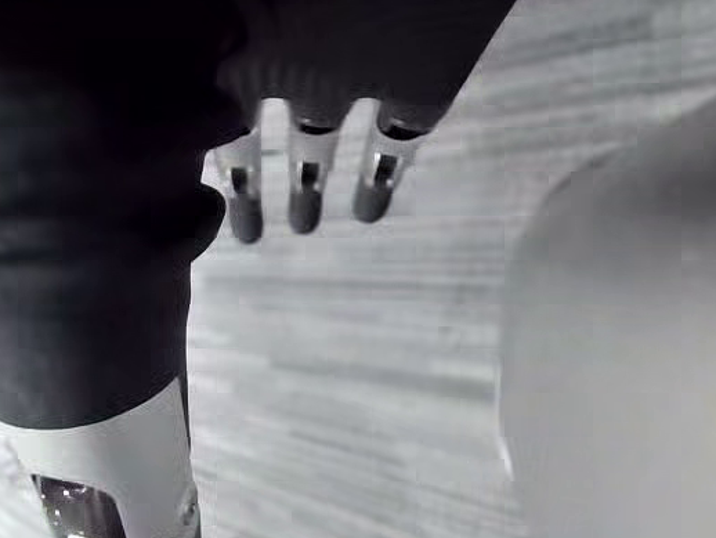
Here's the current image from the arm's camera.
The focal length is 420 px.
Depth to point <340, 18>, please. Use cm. approx. 6.6 centimetres
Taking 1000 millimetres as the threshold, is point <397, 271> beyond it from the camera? no
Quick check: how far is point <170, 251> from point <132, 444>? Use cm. approx. 3.6 centimetres
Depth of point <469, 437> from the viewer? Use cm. approx. 63.1 centimetres
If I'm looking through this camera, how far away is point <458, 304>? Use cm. approx. 63.3 centimetres
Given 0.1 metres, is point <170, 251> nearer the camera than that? yes
